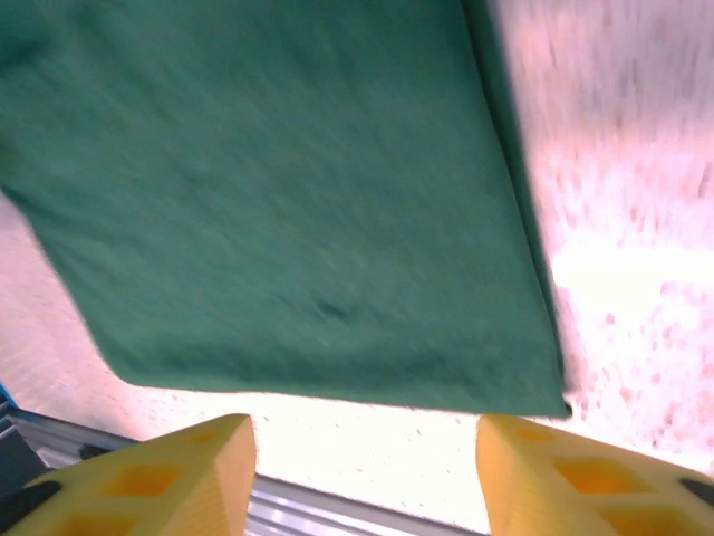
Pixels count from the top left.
(1) If the hand keeps moving straight where it points, how far until the fingertips are level with the green t-shirt at (291, 190)? (Unit: centimeters) A rough figure will do. Leave out the unit.
Solution: 12
(2) On which side, left or right, of the fingers is the green t-shirt at (291, 190)?
Solution: left
(3) From the wrist camera's point of view, how high or low is the green t-shirt at (291, 190) relative to the gripper's aim? (Unit: centimeters) A rough figure will do.
Solution: 2 up
